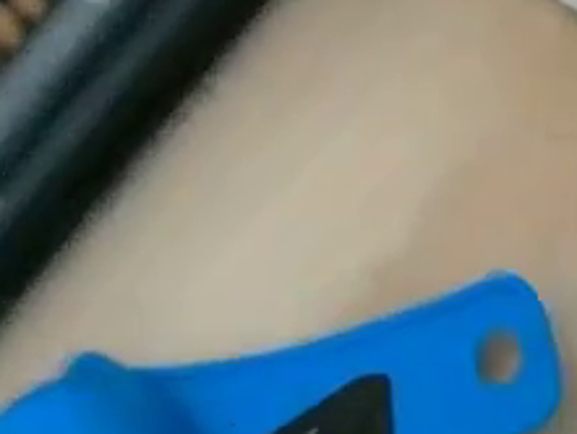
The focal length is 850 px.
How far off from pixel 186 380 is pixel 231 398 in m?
0.010

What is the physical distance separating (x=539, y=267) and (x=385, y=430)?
0.073m

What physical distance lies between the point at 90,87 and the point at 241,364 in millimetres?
73

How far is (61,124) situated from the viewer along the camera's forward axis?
0.674 feet

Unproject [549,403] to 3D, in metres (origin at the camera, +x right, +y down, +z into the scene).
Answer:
(0.045, 0.032, 0.139)

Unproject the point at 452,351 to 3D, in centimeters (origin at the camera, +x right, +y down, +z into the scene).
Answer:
(3.0, 2.4, 15.0)

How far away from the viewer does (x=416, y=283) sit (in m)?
0.169

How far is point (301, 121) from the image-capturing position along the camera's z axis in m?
0.194

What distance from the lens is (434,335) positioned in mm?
153

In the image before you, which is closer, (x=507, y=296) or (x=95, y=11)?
(x=507, y=296)

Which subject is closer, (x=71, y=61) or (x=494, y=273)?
(x=494, y=273)

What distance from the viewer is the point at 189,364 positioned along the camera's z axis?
7.32 inches

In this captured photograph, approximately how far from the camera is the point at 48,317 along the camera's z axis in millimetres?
208

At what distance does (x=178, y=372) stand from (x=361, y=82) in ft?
0.239

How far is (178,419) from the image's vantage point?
0.551ft

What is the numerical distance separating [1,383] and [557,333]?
0.127 metres

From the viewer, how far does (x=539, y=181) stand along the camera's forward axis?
6.43 inches

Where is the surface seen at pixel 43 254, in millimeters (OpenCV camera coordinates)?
(-54, 9, 211)

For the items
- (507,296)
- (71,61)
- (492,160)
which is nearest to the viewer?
(507,296)

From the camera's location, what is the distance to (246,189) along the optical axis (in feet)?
0.639

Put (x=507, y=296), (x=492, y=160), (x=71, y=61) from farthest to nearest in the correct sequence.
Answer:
(x=71, y=61), (x=492, y=160), (x=507, y=296)
